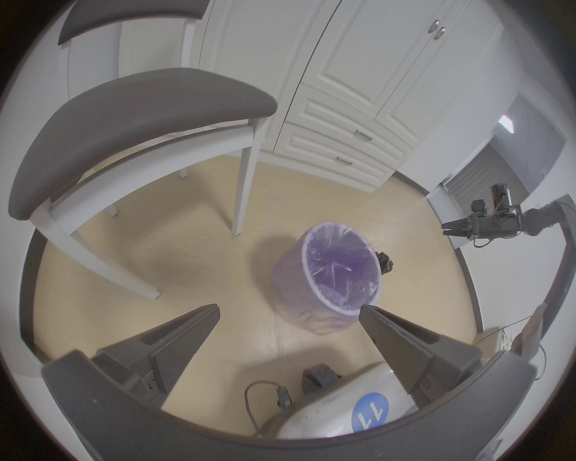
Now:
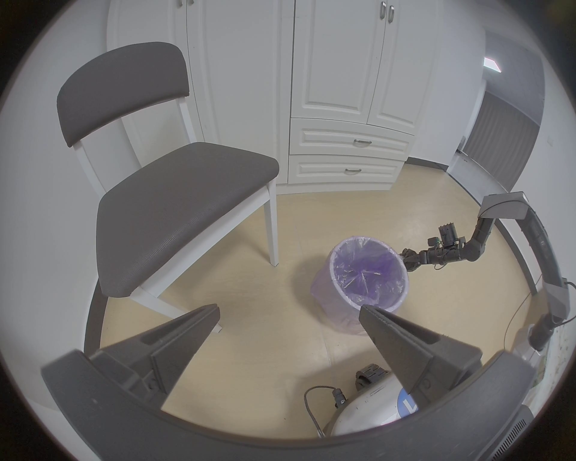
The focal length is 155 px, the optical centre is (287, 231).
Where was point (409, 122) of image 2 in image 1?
[414, 134]
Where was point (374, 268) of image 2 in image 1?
[346, 262]
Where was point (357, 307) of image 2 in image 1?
[326, 302]
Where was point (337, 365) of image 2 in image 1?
[285, 359]
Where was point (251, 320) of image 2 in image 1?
[196, 291]
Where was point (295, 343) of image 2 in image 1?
[242, 328]
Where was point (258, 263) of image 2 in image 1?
[217, 228]
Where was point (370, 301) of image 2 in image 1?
[341, 297]
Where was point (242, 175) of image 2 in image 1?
[230, 95]
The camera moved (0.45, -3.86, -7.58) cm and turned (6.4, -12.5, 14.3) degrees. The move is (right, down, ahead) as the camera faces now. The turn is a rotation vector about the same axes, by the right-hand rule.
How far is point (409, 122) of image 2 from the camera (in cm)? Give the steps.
Same point in image 1: (414, 134)
Lens distortion: too large to triangulate
Depth by eye ≈ 62.7 cm
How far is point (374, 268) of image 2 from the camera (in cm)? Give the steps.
Same point in image 1: (346, 262)
Lens distortion: too large to triangulate
Depth by eye ≈ 45.3 cm
